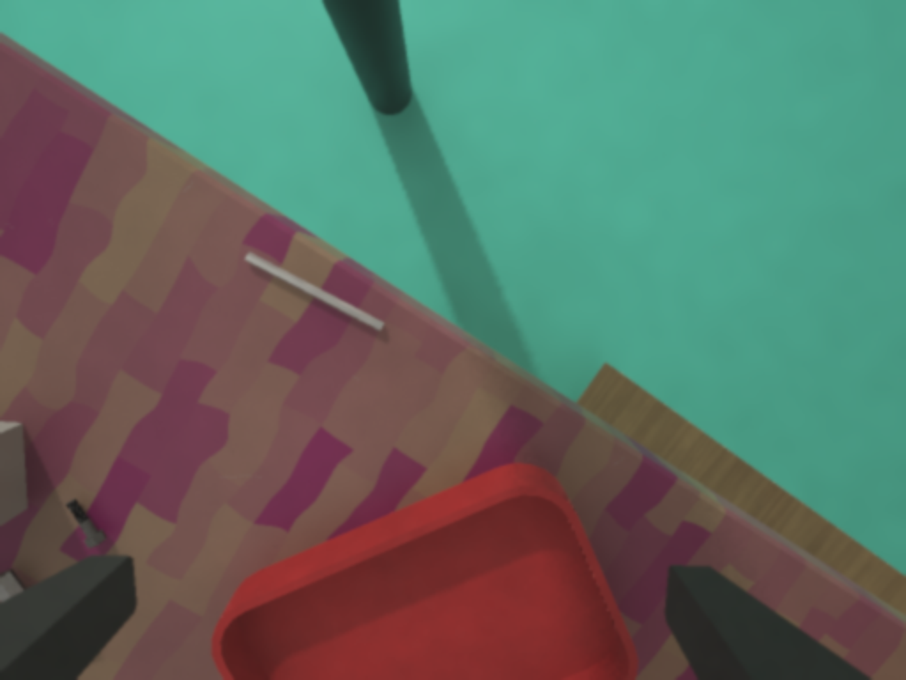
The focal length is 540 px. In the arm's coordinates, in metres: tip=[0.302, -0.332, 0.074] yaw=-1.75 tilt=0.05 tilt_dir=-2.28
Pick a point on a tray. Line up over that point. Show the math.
Tray: pixel (437, 595)
Spot straight below the gripper: (416, 417)
Offset right in the picture ~ 0.010 m
Offset up in the picture ~ -0.075 m
Picture right, in the arm's axes = (cos(yaw), sin(yaw)) = (cos(-1.75), sin(-1.75)) = (-0.178, -0.984)
Picture up, in the arm's axes = (-sin(yaw), cos(yaw)) = (0.984, -0.178)
Move = offset right * picture right + offset up * picture up = 0.010 * (-0.178, -0.984) + (-0.075) * (0.984, -0.178) = (-0.076, 0.004) m
New position = tip + move = (0.302, -0.332) + (-0.076, 0.004) = (0.226, -0.328) m
Distance to move = sqrt((-0.076)**2 + 0.004**2) = 0.076 m
Lined up to begin with (within 0.02 m)? 0.076 >= 0.02, so no
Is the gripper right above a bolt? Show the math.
Bolt: pixel (85, 525)
Spot straight below the gripper: (416, 417)
Offset right in the picture ~ -0.128 m
Offset up in the picture ~ -0.043 m
Picture right, in the arm's axes = (cos(yaw), sin(yaw)) = (cos(-1.75), sin(-1.75)) = (-0.178, -0.984)
Picture up, in the arm's axes = (-sin(yaw), cos(yaw)) = (0.984, -0.178)
Move = offset right * picture right + offset up * picture up = -0.128 * (-0.178, -0.984) + (-0.043) * (0.984, -0.178) = (-0.020, 0.134) m
New position = tip + move = (0.302, -0.332) + (-0.020, 0.134) = (0.282, -0.198) m
Distance to move = sqrt((-0.020)**2 + 0.134**2) = 0.135 m
Lined up (within 0.02 m)? 0.135 >= 0.02, so no
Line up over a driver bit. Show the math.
Driver bit: pixel (314, 291)
Spot straight below the gripper: (416, 417)
Offset right in the picture ~ -0.037 m
Offset up in the picture ~ 0.049 m
Picture right, in the arm's axes = (cos(yaw), sin(yaw)) = (cos(-1.75), sin(-1.75)) = (-0.178, -0.984)
Picture up, in the arm's axes = (-sin(yaw), cos(yaw)) = (0.984, -0.178)
Move = offset right * picture right + offset up * picture up = -0.037 * (-0.178, -0.984) + 0.049 * (0.984, -0.178) = (0.055, 0.028) m
New position = tip + move = (0.302, -0.332) + (0.055, 0.028) = (0.357, -0.304) m
Distance to move = sqrt(0.055**2 + 0.028**2) = 0.062 m
Lined up to begin with (within 0.02 m)? 0.062 >= 0.02, so no
